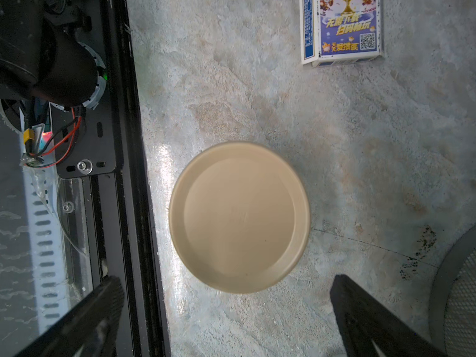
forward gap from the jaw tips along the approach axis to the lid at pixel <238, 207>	1.5 inches
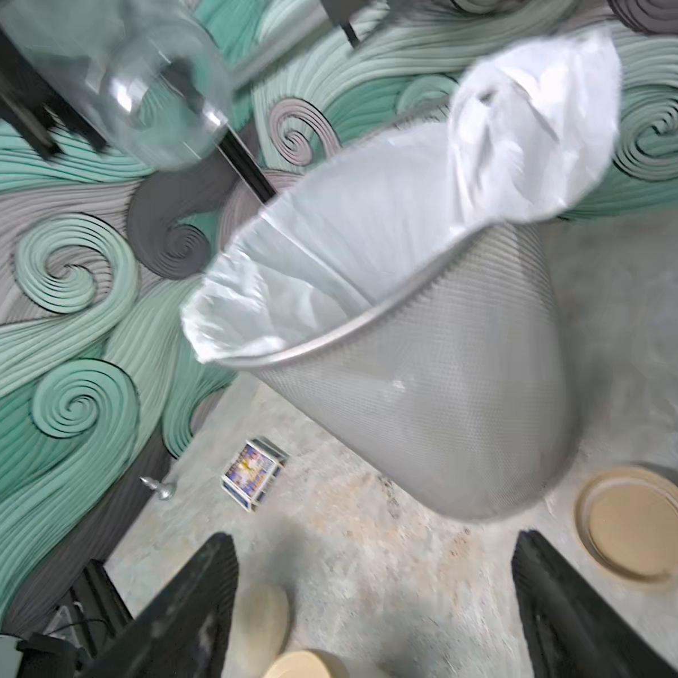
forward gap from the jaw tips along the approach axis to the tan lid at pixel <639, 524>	5.9 inches
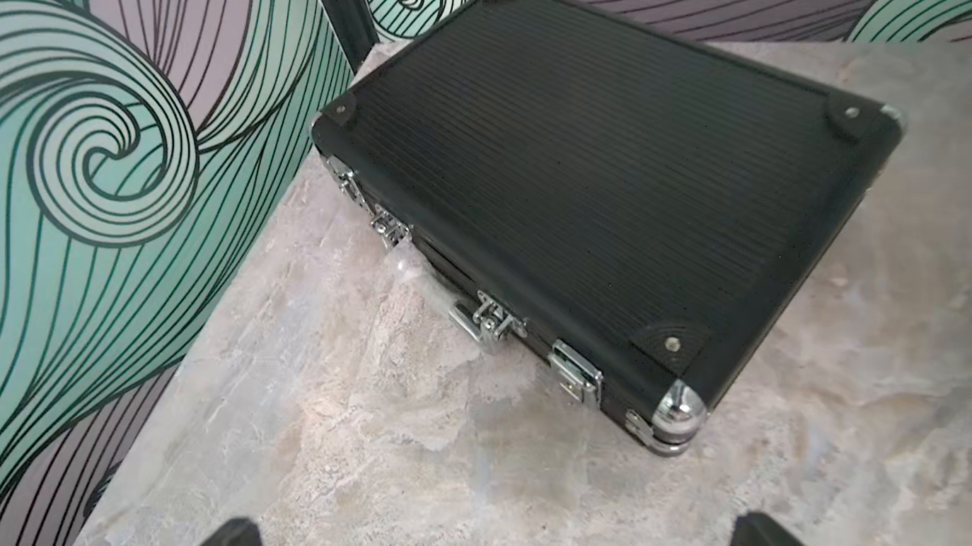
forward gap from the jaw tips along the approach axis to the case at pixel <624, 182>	7.0 inches
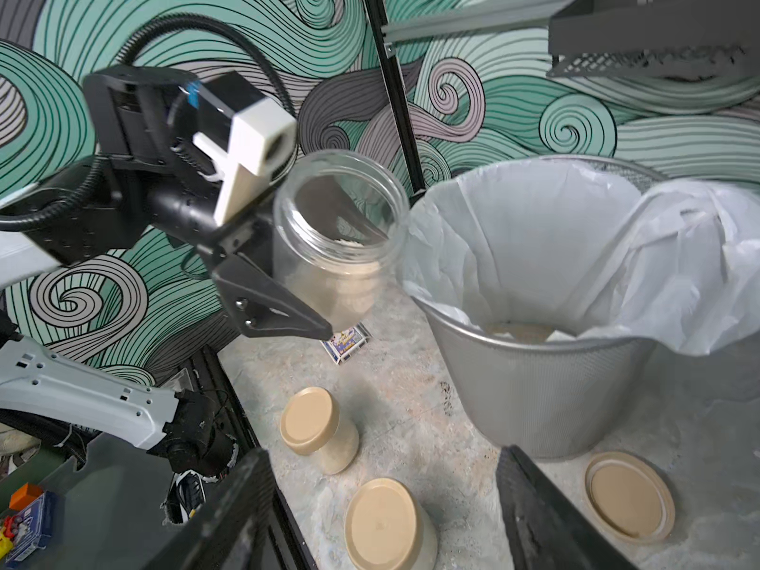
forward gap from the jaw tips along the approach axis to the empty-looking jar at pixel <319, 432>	9.1 inches
